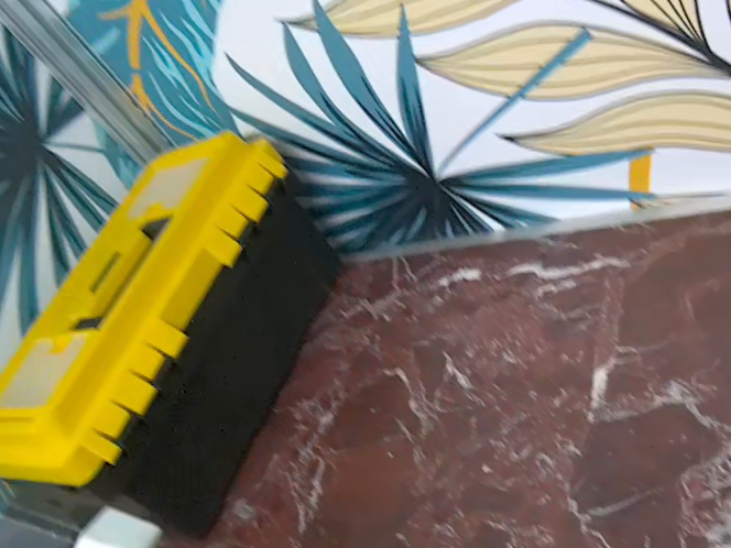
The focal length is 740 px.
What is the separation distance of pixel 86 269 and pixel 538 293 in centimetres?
43.1

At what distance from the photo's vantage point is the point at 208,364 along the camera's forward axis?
0.694 meters

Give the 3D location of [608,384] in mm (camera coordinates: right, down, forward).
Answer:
(182, 77, 528)

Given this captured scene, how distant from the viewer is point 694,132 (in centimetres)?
59.1

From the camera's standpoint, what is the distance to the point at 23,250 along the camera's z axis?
0.812 m

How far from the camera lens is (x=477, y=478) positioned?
0.542 metres

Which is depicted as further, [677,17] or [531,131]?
[531,131]

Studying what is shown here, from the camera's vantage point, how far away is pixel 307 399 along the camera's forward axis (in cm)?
73.5

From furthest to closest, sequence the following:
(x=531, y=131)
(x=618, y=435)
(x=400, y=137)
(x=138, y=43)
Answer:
(x=138, y=43) > (x=400, y=137) > (x=531, y=131) > (x=618, y=435)

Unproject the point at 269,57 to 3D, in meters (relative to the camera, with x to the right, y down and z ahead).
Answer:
(-0.082, -0.180, 0.752)

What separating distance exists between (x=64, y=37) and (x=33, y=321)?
27.9 cm

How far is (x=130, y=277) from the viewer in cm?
70.3

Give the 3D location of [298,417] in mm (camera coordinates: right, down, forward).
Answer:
(-61, 133, 724)

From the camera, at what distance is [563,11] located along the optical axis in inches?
22.83

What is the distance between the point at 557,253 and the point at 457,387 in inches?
5.80

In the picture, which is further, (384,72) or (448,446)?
(384,72)

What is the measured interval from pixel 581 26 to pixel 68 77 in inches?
21.41

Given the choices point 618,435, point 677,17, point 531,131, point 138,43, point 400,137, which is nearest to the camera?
point 618,435

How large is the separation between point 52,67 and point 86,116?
0.051 m

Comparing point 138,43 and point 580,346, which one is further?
point 138,43

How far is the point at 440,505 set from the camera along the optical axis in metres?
0.546

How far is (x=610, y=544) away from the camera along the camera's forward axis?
0.441 meters

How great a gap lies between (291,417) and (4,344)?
0.291m
